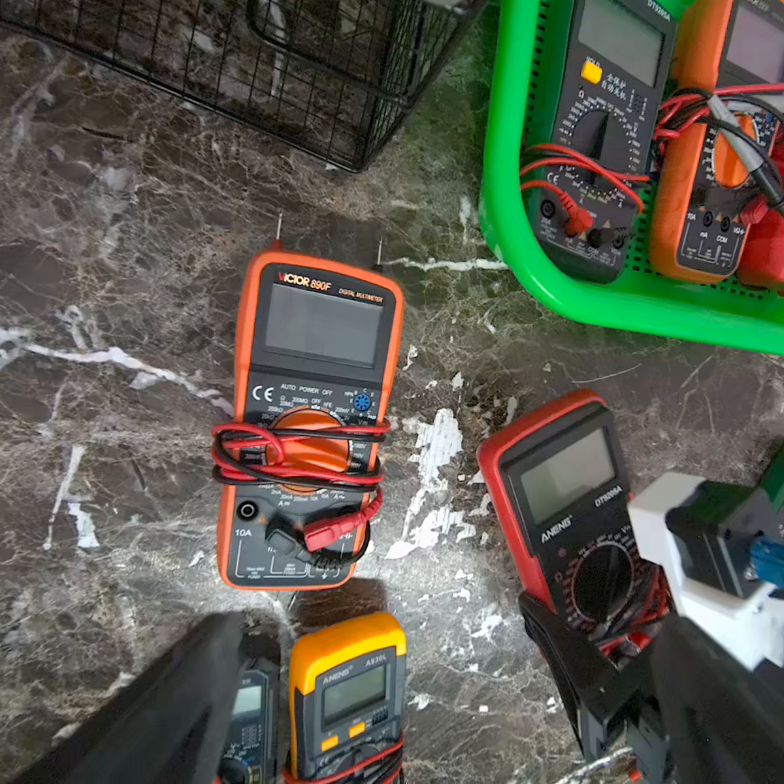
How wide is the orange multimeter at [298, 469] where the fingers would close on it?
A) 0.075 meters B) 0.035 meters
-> A)
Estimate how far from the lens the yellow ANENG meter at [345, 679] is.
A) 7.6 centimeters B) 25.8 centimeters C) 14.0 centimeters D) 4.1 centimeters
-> B)
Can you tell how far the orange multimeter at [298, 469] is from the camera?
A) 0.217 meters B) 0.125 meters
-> A)
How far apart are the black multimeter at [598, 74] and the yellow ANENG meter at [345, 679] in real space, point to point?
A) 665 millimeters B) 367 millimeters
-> B)
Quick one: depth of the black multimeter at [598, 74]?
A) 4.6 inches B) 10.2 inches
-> B)
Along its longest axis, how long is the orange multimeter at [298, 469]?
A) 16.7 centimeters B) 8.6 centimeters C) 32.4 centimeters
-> A)
